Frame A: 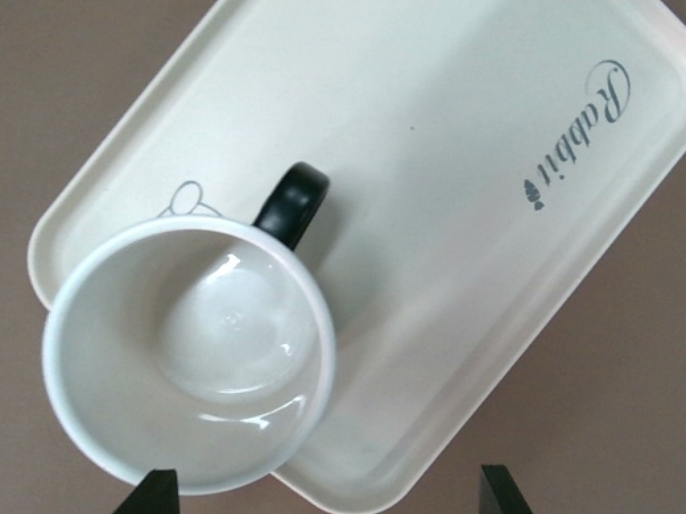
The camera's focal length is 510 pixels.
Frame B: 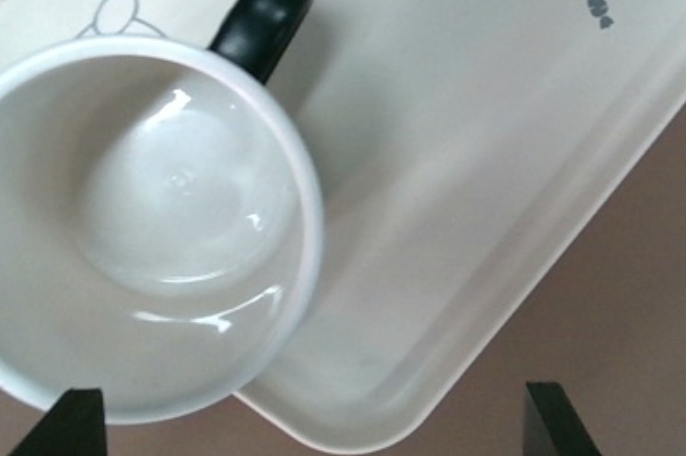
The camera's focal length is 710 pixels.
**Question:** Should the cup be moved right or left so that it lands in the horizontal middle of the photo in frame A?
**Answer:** Right.

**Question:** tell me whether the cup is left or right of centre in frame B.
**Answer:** Left.

